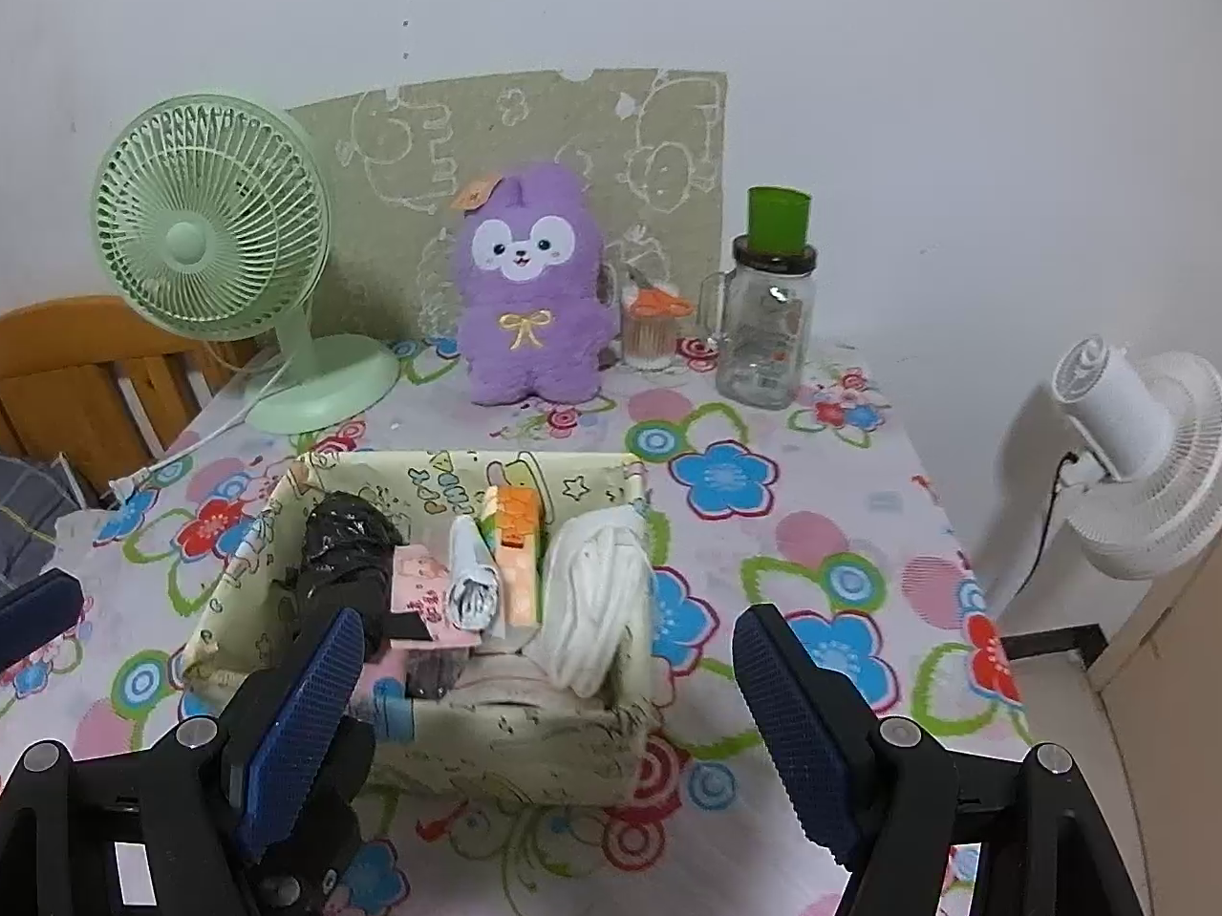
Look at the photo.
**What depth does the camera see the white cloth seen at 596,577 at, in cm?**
about 22.4 cm

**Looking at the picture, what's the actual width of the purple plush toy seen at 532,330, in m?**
about 0.124 m

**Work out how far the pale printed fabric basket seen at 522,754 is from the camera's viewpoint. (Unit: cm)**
about 20.1 cm

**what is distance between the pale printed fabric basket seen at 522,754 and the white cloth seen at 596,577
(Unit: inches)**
about 2.9 in

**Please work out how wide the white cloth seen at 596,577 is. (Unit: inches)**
about 1.6 in

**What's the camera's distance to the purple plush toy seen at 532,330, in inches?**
about 19.3 in

